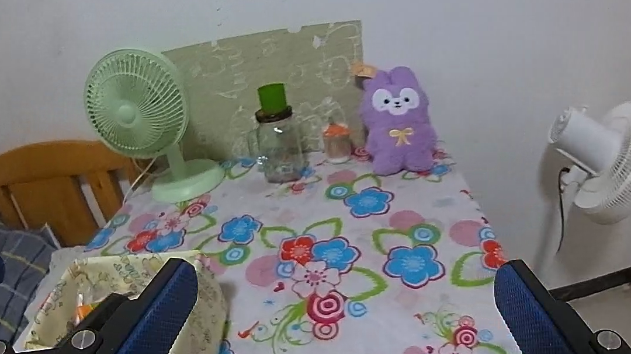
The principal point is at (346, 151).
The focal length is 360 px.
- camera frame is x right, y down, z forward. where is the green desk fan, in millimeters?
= (-360, -110, 538)
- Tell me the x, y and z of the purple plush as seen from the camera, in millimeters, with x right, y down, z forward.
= (96, -103, 685)
